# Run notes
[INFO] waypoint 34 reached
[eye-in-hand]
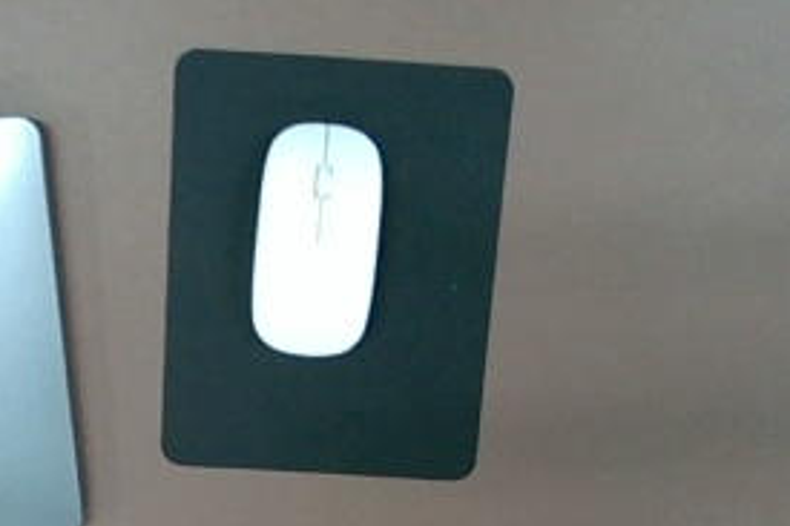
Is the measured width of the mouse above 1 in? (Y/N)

Y

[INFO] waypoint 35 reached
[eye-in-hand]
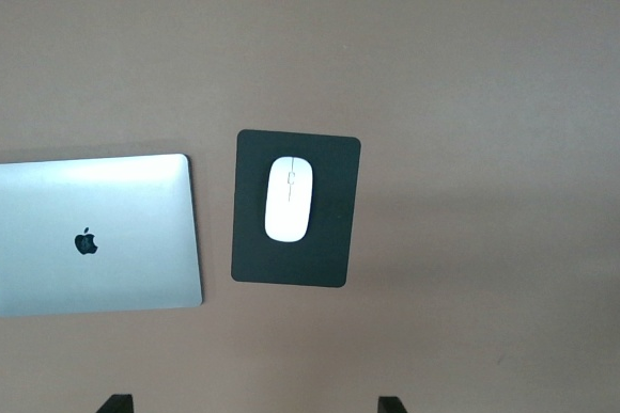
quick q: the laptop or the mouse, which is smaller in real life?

The mouse

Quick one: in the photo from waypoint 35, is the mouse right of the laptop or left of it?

Right

